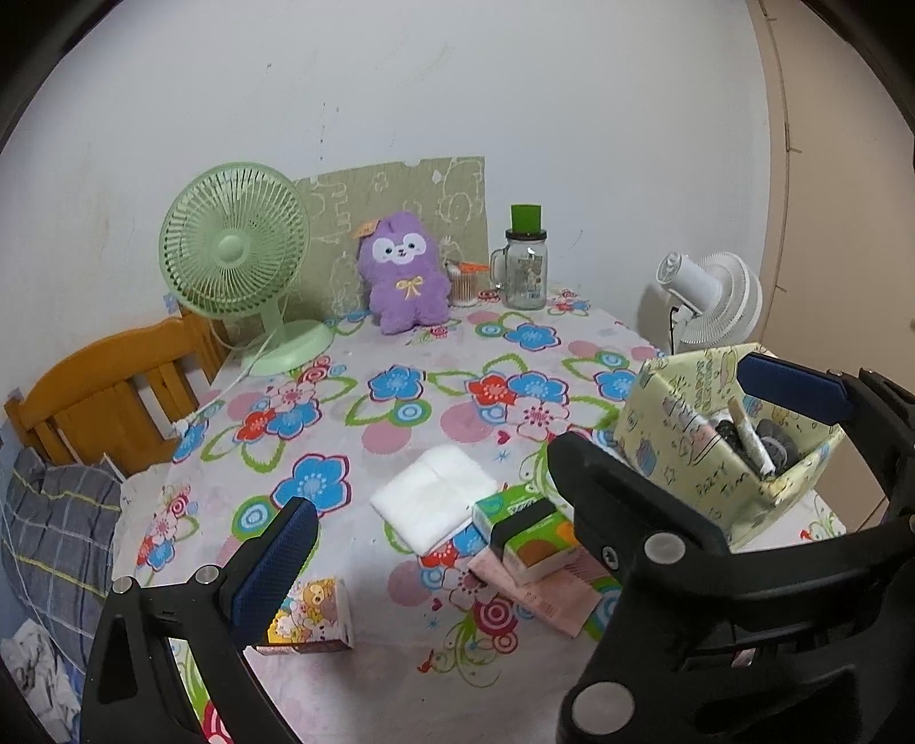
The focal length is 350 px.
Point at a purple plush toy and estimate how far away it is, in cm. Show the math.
Location: (398, 259)
Endpoints: (367, 282), (439, 262)
Size in the image = √((439 - 367)² + (282 - 262)²) = 75 px
Physical size ≈ 12.4 cm
Depth = focal length × physical size / size in the image = 350 × 12.4 / 75 = 57.9 cm
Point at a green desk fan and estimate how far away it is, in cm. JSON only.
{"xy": [233, 238], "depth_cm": 33.0}
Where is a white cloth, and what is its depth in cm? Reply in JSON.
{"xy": [427, 502], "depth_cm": 26.4}
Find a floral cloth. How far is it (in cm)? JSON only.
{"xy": [446, 660], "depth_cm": 18.1}
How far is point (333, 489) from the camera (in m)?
0.31
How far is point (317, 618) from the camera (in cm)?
18.3
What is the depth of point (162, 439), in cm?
63.5
